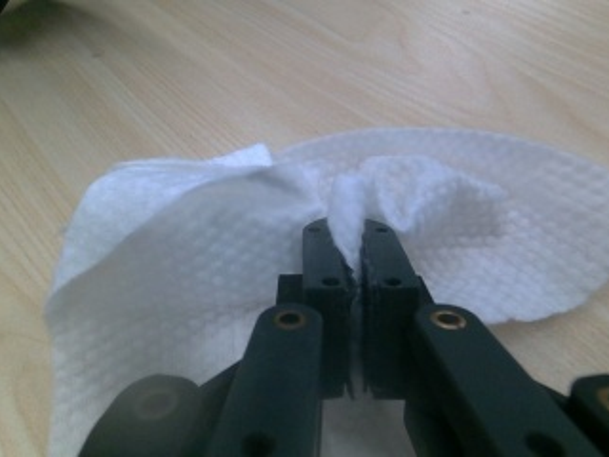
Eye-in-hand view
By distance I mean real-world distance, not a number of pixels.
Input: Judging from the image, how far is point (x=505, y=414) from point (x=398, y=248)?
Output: 4.2 centimeters
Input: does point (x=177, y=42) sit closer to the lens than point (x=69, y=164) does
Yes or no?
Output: no
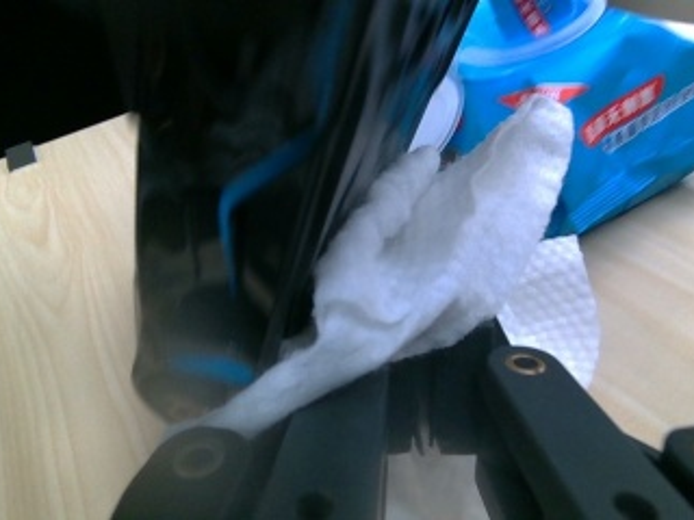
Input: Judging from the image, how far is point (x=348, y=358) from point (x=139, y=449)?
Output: 14.4 centimeters
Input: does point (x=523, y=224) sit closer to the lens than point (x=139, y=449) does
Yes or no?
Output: yes
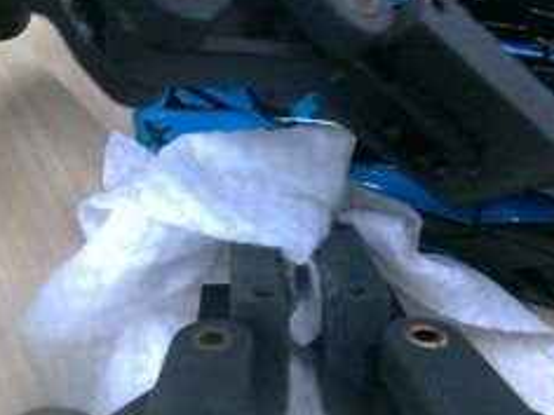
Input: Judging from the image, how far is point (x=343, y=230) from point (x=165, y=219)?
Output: 3.0 centimeters
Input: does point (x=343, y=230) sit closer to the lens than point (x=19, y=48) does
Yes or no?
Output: yes
